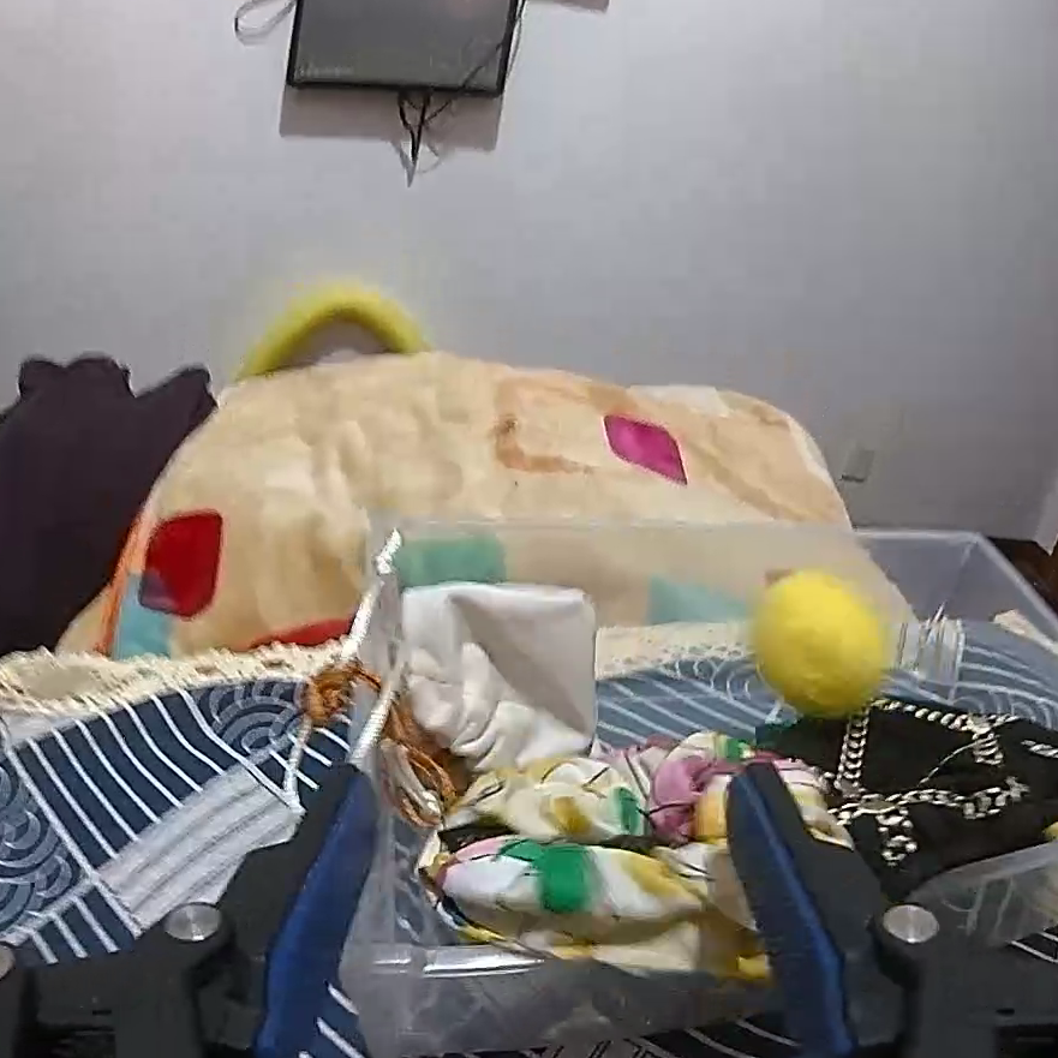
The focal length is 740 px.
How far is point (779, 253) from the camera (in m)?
1.430
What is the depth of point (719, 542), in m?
0.274
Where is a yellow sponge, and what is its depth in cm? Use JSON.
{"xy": [824, 647], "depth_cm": 20.7}
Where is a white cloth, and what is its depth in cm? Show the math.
Location: (496, 658)
Edges: (408, 675), (594, 678)
Span in pixels = √((594 − 408)² + (678 − 675)²) = 186 px
True span ≈ 5.4 cm
Depth = focal length × true span / span in pixels = 740 × 5.4 / 186 = 21.5 cm
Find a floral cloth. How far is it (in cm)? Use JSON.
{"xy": [590, 854], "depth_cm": 12.9}
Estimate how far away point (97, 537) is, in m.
0.542
